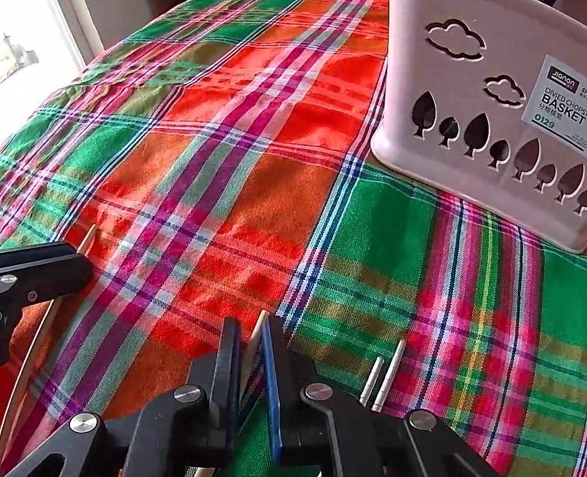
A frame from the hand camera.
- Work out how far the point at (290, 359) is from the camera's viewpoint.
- About 3.8 in.
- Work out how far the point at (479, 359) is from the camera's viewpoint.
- About 4.5 in.
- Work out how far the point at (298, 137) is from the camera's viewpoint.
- About 7.3 in.
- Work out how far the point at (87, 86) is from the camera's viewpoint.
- About 9.8 in.
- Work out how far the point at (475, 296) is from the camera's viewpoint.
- About 5.1 in.
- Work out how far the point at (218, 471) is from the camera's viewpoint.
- About 3.8 in.
